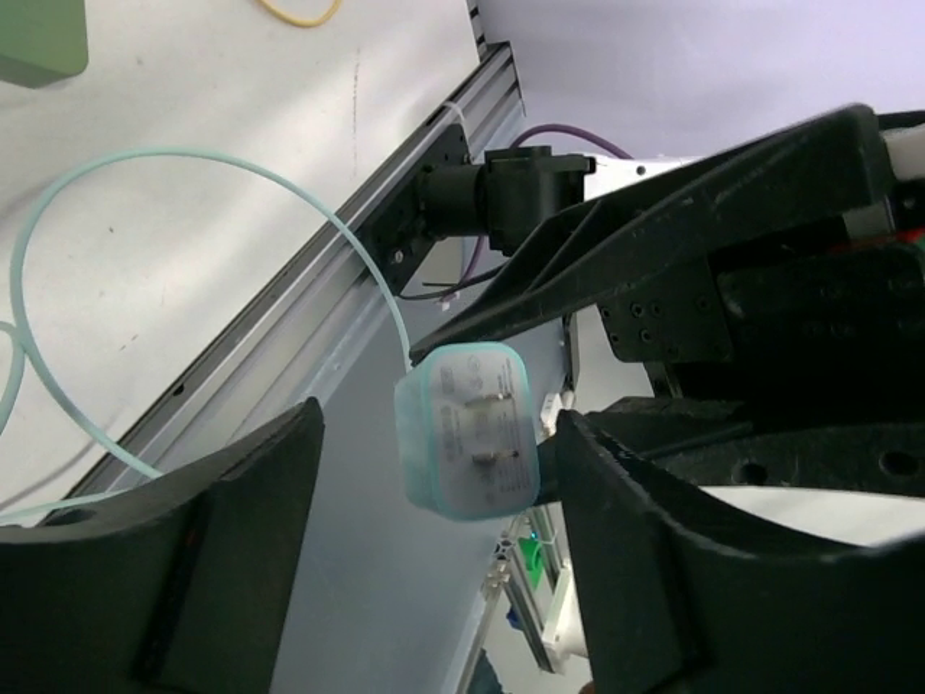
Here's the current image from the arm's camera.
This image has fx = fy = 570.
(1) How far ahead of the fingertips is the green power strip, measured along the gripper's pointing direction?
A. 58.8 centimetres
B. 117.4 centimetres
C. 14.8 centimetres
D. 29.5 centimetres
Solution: C
